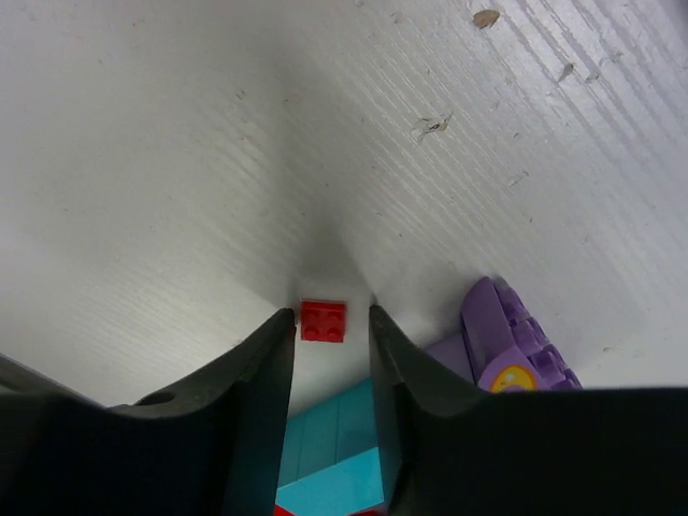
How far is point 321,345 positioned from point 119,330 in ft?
0.256

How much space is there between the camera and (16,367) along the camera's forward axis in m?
0.178

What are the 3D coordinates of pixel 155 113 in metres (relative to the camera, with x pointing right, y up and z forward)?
(-0.051, 0.040, 0.113)

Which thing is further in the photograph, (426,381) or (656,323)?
(656,323)

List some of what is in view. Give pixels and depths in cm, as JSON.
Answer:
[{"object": "red chip", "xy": [323, 320], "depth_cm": 15.0}]

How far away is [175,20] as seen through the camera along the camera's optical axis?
0.330ft

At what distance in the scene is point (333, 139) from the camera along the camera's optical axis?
115mm

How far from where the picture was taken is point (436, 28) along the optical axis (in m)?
0.099

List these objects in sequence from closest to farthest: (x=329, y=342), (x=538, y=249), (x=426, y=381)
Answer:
(x=426, y=381), (x=538, y=249), (x=329, y=342)

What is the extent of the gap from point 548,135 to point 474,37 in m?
0.033

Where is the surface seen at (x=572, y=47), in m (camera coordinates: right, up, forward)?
(0.054, 0.051, 0.100)

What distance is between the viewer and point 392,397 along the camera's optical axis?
0.072m

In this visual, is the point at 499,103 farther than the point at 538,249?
No

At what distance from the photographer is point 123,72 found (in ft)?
0.354

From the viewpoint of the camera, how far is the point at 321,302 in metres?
0.148

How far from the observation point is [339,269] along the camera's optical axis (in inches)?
5.50

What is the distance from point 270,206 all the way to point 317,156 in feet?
0.072

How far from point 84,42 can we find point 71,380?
0.141 meters
